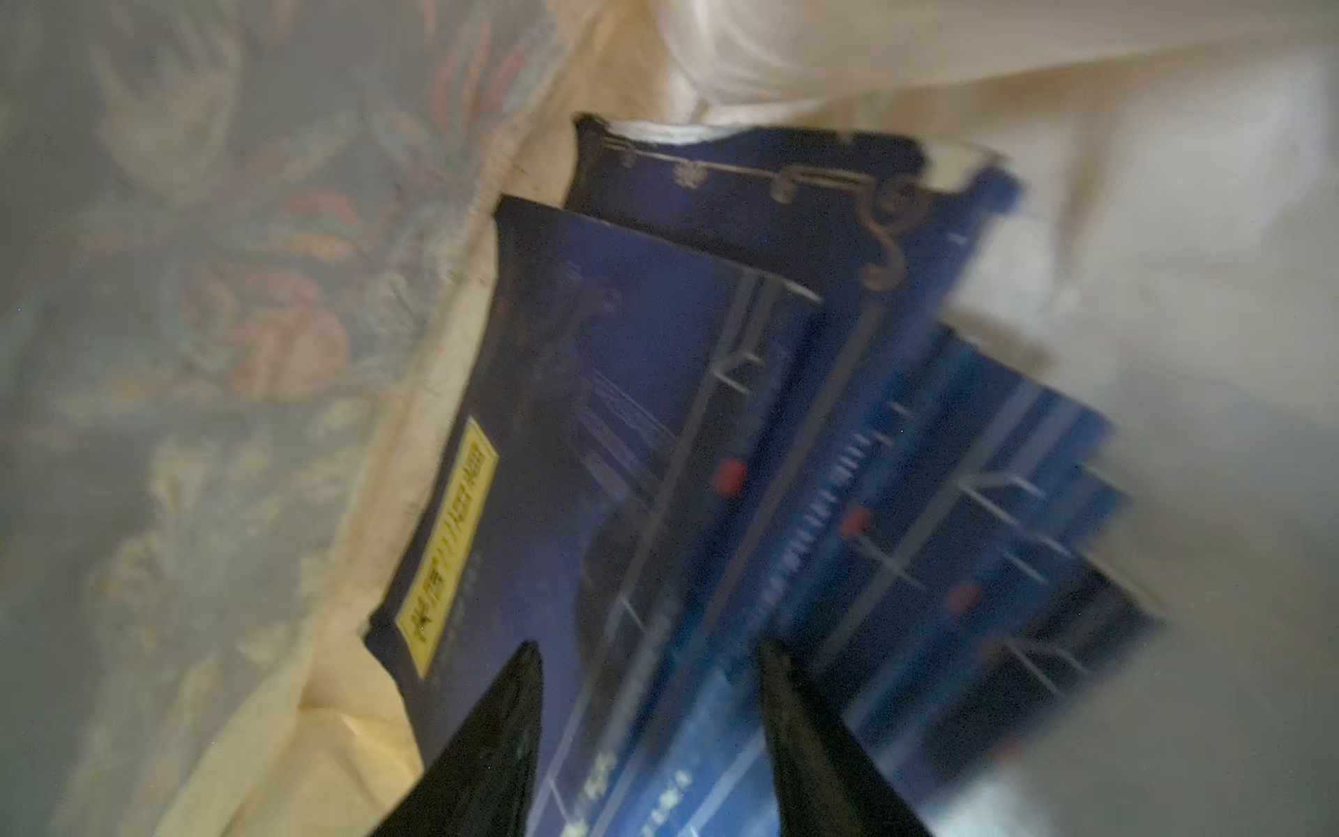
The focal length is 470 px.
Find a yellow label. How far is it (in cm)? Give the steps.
Position in the image: (420, 620)
Opposite edges: (410, 650), (485, 435)
Apparent size = sqrt((485 - 410)^2 + (650 - 435)^2) = 228 px
Physical size: about 8.0 cm
Depth = focal length * physical size / apparent size = 470 * 8.0 / 228 = 16.5 cm
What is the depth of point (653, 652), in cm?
9.6
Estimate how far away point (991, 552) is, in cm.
8.2
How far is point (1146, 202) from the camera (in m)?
0.080
